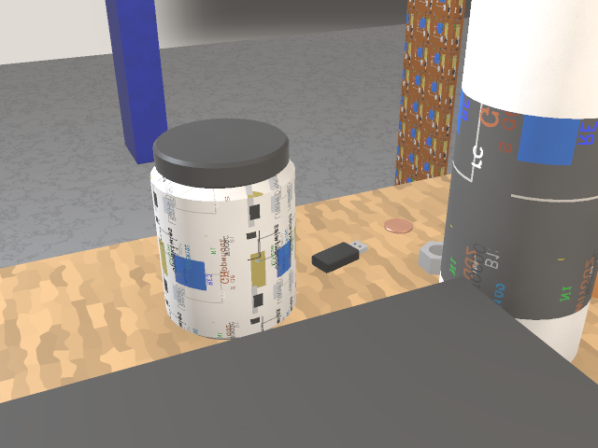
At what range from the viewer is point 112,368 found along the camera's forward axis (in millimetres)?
379

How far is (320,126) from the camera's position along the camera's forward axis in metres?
3.17

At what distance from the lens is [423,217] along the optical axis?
548 millimetres

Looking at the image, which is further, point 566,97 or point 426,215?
point 426,215

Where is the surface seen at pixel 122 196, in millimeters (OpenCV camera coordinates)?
(-677, -106, 2465)

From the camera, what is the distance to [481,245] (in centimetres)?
34.7

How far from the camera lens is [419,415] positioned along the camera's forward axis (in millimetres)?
268

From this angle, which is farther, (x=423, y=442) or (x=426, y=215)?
(x=426, y=215)

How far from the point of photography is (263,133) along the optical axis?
0.39 metres

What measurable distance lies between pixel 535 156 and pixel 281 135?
14.6cm

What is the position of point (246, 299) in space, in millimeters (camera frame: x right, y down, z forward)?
(-32, 45, 383)

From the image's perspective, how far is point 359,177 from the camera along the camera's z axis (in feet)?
8.57

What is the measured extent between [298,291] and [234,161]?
0.442 feet

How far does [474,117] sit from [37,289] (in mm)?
317

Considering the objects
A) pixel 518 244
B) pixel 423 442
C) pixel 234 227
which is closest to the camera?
pixel 423 442

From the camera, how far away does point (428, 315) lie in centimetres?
33.1

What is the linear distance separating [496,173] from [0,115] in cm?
348.9

